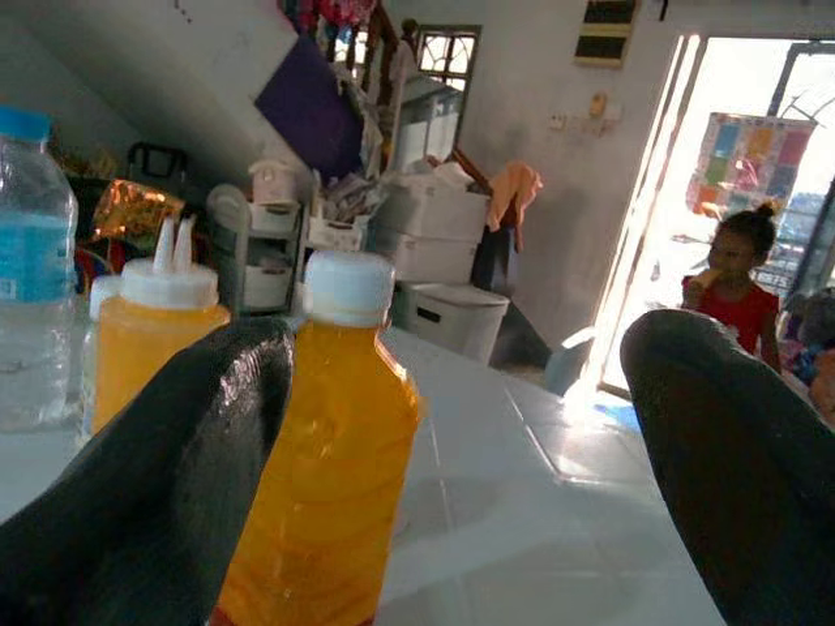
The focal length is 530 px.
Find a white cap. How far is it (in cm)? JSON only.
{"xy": [349, 286], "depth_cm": 16.0}
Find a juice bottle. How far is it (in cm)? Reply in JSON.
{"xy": [308, 564], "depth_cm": 16.8}
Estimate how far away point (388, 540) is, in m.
0.183
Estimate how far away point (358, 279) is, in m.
0.160
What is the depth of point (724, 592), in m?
0.076
